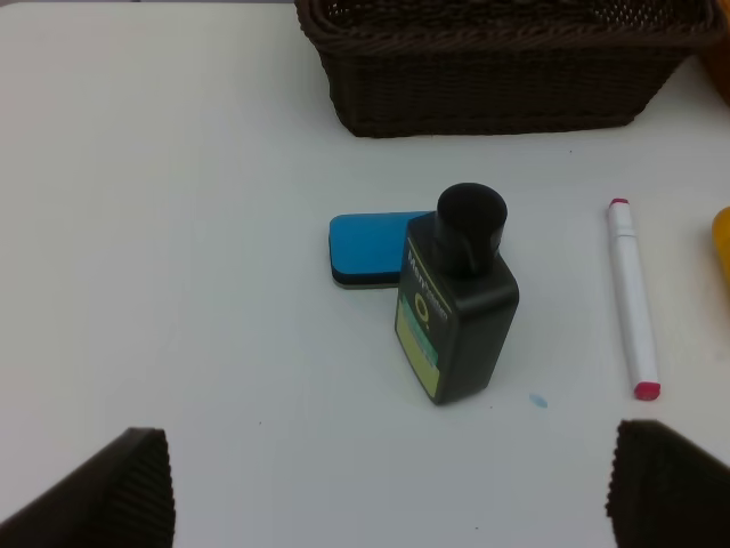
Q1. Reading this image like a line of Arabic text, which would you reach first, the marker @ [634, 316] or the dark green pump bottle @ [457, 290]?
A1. The marker.

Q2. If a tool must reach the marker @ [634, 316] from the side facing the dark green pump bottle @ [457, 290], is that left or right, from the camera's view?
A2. Left.

